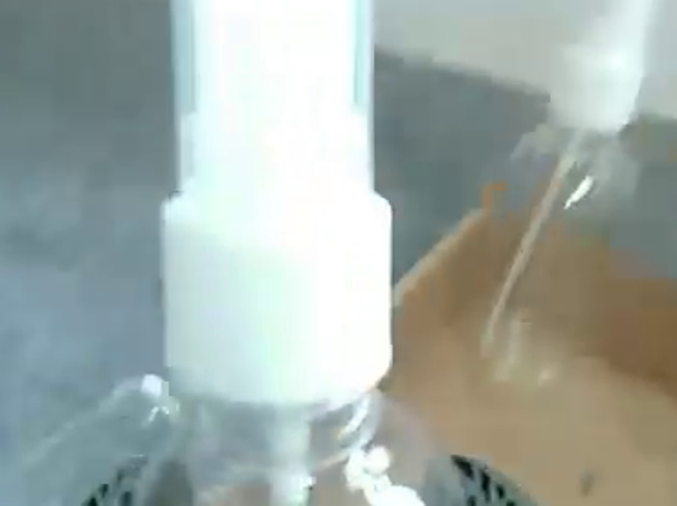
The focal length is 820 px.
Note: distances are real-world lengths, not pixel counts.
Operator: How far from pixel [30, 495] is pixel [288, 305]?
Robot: 24.0 centimeters
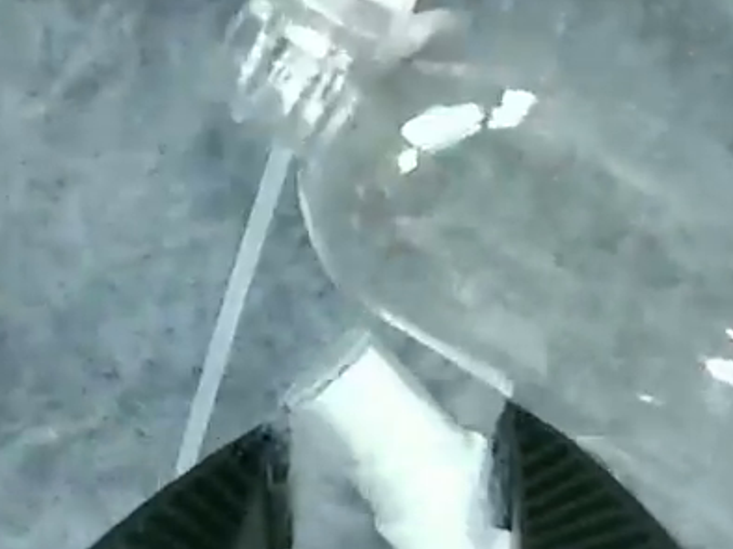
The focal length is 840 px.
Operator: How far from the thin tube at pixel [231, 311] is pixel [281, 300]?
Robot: 0.8 centimeters
